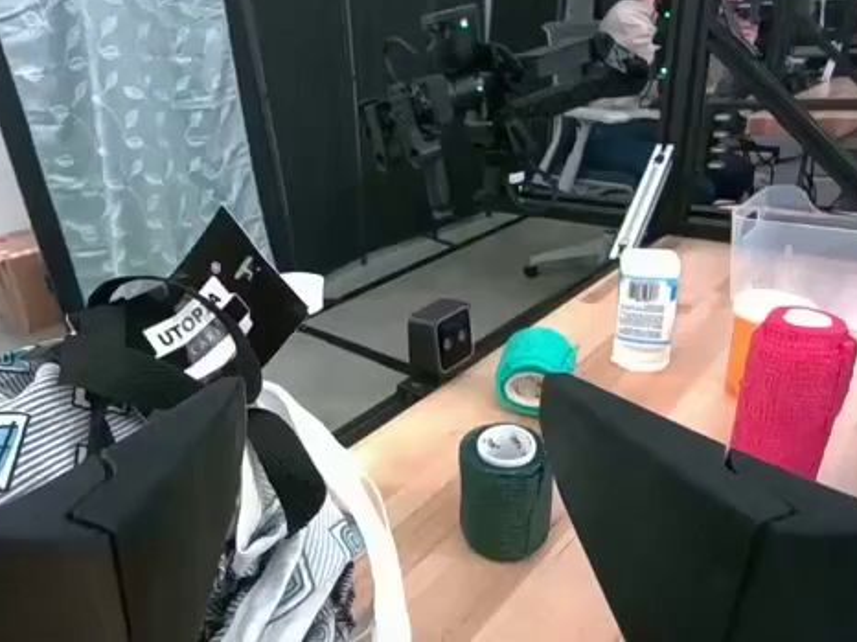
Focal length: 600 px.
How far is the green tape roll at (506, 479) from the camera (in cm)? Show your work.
Physical span ≈ 6.6 cm
Edge pixels: (505, 424), (505, 560)
Span in pixels = 560 − 424 = 136 px
Depth = focal length × physical span / span in pixels = 600 × 6.6 / 136 = 29.1 cm
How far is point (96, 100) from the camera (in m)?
2.023
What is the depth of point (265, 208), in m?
2.686
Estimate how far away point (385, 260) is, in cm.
320.5
